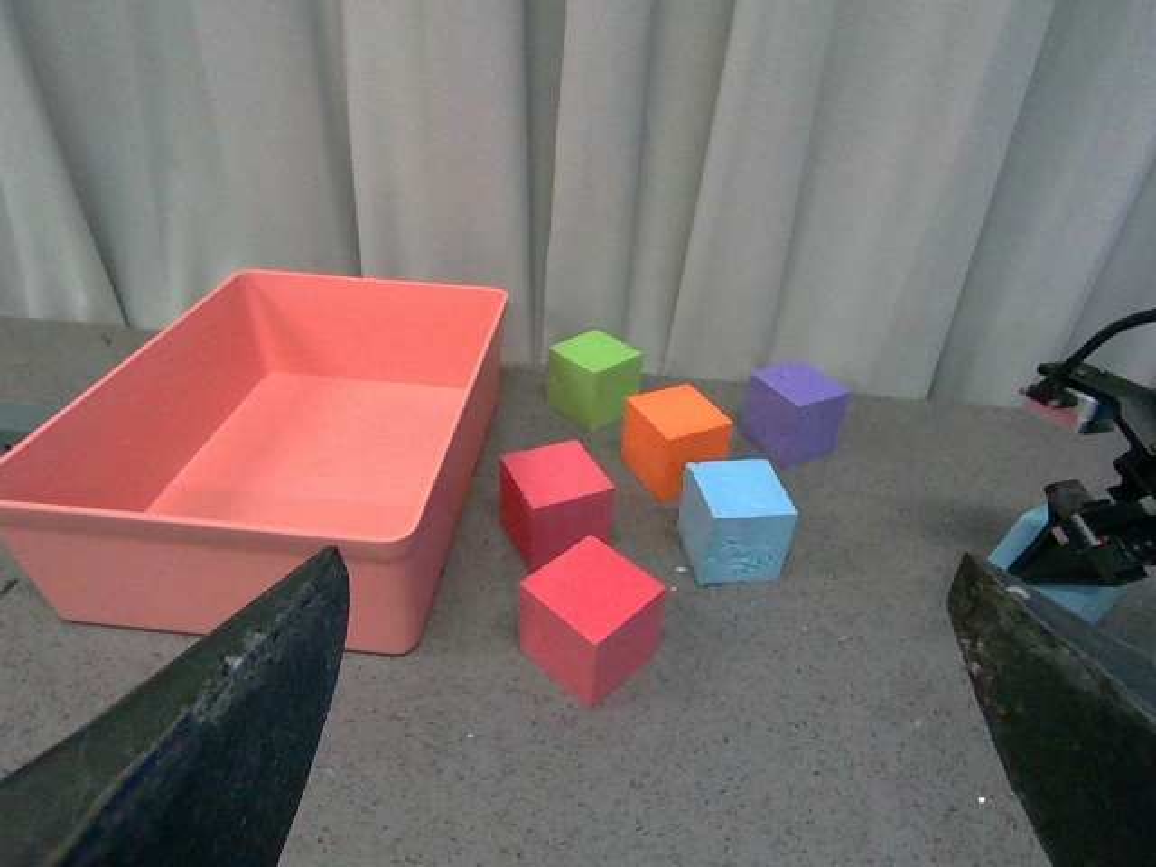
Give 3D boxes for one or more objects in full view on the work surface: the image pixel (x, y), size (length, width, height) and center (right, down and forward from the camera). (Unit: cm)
- red cube: [591, 618]; [6.1, 5.9, 5.9]; [0.7, 11.2, 41.0] cm

